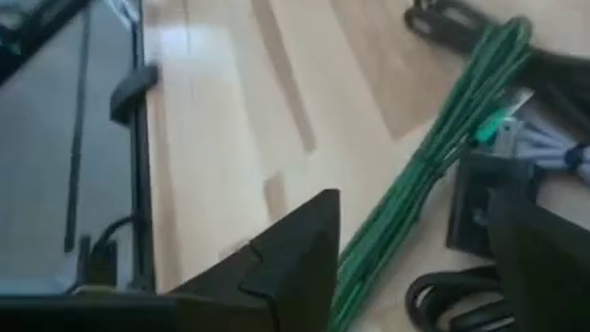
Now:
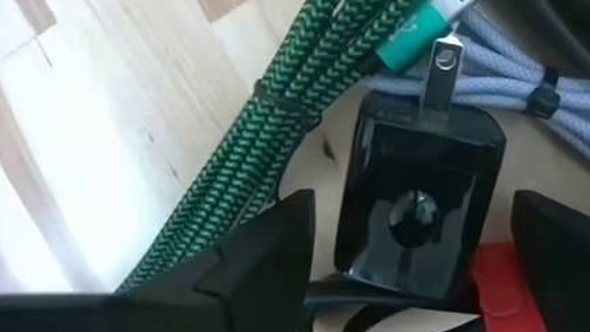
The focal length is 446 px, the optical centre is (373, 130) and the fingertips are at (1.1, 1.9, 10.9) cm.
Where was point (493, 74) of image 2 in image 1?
[544, 147]
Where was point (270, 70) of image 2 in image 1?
[419, 146]
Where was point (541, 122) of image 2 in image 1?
[579, 176]
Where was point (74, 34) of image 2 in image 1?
[325, 154]
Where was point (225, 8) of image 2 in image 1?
[402, 134]
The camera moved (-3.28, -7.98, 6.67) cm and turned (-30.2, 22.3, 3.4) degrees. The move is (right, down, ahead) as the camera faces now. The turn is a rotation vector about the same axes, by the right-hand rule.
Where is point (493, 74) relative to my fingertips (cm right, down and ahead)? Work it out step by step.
In image 1: (544, 147)
Lens distortion: small
Corrected for the turn = (544, 147) rotated by (30.2, -22.3, -3.4) degrees = (362, -108)
Parallax in y = -108 − 74 = -182 px
Pixels from centre = -108 − 130 = -238 px
Depth = (focal length × move down − pixels from centre × move ahead) / parallax = (446 × (-7.98) − (-238) × 6.67) / (-182) = (-3559.08 − (-1587.46)) / (-182) = -1971.62 / (-182) = 10.8 cm
Right of the camera = (x − centre x) × depth / focal length = (493 − 373) × 10.8 / 446 = 2.9 cm
Down from the camera = (y − centre y) × depth / focal length = (74 − 130) × 10.8 / 446 = -1.4 cm
From the fingertips = (right, down, depth) − fingertips = (2.9, -1.4, 10.8) − (1.1, 1.9, 10.9) = (1.8, -3.3, -0.1) cm
Would closing now pinch that exact spot? no
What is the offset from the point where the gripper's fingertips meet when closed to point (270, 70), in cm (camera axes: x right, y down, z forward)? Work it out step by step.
In image 1: (419, 146)
Lens distortion: small
Corrected for the turn = (419, 146) rotated by (30.2, -22.3, -3.4) degrees = (224, -114)
Parallax in y = -114 − 70 = -184 px
Pixels from centre = -114 − 130 = -244 px
Depth = (focal length × move down − pixels from centre × move ahead) / parallax = (446 × (-7.98) − (-244) × 6.67) / (-184) = (-3559.08 − (-1627.48)) / (-184) = -1931.6 / (-184) = 10.5 cm
Right of the camera = (x − centre x) × depth / focal length = (270 − 373) × 10.5 / 446 = -2.4 cm
Down from the camera = (y − centre y) × depth / focal length = (70 − 130) × 10.5 / 446 = -1.4 cm
From the fingertips = (right, down, depth) − fingertips = (-2.4, -1.4, 10.5) − (1.1, 1.9, 10.9) = (-3.5, -3.3, -0.4) cm
Would closing now pinch that exact spot? no
